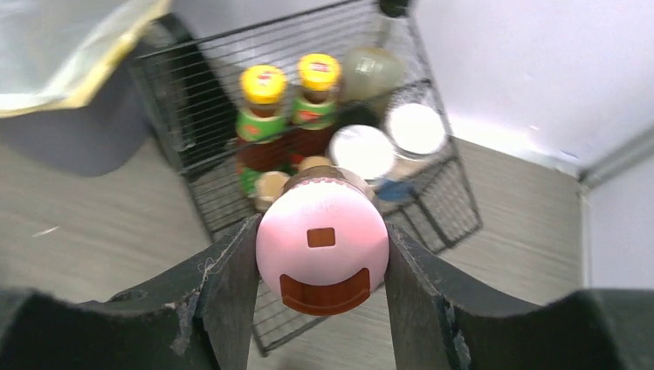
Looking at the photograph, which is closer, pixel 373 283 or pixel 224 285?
pixel 224 285

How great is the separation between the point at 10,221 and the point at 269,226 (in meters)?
0.47

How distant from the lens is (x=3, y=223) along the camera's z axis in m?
0.44

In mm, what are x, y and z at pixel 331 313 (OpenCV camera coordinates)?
(2, 46, 134)

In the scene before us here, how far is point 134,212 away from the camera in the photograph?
0.47 metres

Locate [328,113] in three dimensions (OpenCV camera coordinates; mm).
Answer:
(2, -67, 354)

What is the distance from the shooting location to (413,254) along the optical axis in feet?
0.35

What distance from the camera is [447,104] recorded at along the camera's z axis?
22.96 inches

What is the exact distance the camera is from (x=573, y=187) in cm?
58.2

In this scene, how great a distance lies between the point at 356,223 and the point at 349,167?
0.20m

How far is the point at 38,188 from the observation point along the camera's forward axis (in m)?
0.47

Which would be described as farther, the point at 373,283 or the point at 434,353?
the point at 373,283

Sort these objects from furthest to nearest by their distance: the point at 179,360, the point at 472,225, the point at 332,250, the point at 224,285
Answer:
the point at 472,225
the point at 332,250
the point at 224,285
the point at 179,360

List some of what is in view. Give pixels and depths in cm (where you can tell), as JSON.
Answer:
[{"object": "black wire rack", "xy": [212, 186]}, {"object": "pink-capped jar", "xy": [320, 238], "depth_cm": 13.0}, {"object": "small tan cap", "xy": [271, 186]}]

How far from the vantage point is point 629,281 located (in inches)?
19.36

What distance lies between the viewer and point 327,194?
0.13 metres

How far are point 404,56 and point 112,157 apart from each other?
371mm

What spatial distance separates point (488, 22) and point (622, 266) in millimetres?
378
